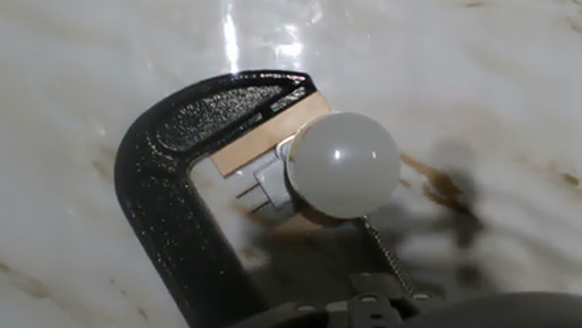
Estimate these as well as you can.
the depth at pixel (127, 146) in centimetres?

about 35.3 centimetres

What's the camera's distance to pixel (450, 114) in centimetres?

about 37.8 centimetres

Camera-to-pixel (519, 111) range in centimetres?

about 38.0 centimetres

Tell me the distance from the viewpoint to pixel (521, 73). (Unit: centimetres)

about 37.8 centimetres

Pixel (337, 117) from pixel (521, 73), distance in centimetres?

about 17.1 centimetres

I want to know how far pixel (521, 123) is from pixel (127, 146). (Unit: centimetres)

about 24.4 centimetres

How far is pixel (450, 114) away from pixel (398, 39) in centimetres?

about 5.7 centimetres

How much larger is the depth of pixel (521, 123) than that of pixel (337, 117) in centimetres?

about 11.6 centimetres

